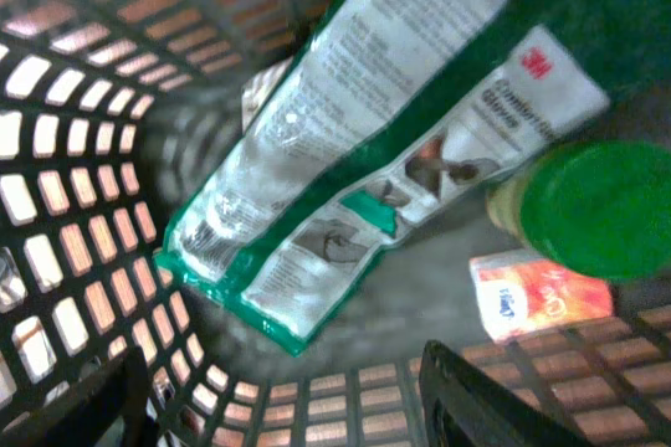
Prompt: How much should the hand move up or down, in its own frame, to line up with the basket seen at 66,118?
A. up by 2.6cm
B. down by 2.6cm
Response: A.

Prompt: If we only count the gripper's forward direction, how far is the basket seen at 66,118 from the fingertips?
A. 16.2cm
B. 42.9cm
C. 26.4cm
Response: A.

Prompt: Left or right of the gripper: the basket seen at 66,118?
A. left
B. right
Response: A.

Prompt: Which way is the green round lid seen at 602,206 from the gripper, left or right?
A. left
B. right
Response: B.

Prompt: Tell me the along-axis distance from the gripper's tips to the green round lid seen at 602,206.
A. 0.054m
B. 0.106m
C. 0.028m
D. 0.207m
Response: B.

